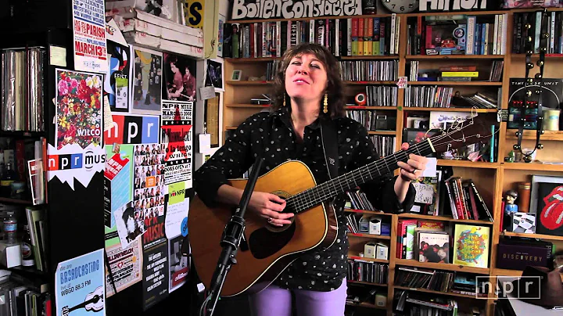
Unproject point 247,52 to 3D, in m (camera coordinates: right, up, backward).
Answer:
(-0.27, 0.83, -3.48)

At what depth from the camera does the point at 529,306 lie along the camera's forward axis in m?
2.44

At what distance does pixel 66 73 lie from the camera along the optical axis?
1865 millimetres

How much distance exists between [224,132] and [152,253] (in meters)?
1.21

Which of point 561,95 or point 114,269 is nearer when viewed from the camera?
point 114,269

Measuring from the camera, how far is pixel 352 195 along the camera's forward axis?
11.1ft

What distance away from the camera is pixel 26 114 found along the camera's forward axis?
189cm

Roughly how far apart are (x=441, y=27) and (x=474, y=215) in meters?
1.37

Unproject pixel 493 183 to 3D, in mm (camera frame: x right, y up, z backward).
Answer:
(1530, -183, -3207)

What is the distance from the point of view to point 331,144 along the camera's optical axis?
145cm

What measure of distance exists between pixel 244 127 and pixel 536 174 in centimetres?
257

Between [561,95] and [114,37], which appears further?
[561,95]

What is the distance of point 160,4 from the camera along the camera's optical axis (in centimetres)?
269

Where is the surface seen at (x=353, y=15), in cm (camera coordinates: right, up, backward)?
(54, 106, -329)

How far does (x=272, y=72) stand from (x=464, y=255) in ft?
6.45

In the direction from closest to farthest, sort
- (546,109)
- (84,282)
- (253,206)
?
(253,206) < (84,282) < (546,109)

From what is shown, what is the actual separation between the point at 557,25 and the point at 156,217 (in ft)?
9.41

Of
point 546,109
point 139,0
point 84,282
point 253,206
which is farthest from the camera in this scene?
point 546,109

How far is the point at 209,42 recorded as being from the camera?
122 inches

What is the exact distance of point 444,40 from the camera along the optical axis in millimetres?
3152

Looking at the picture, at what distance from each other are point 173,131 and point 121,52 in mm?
671

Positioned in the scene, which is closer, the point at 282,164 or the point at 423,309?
the point at 282,164

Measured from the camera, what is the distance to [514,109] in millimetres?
3041
